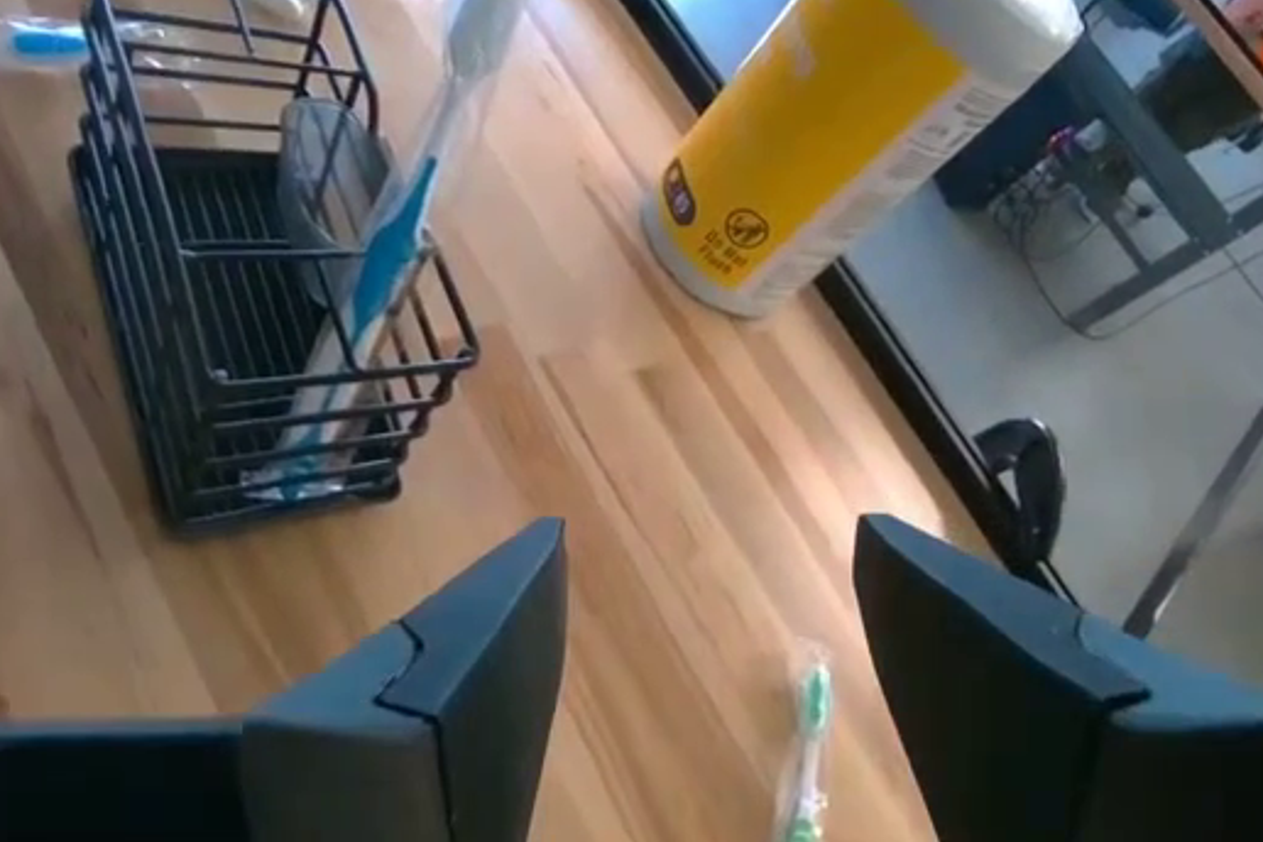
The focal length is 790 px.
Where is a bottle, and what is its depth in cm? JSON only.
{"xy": [904, 52], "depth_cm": 32.6}
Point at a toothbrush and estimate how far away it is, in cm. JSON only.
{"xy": [490, 8], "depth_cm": 18.6}
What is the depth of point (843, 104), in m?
0.35
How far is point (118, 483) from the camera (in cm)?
24.7
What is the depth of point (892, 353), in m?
0.50
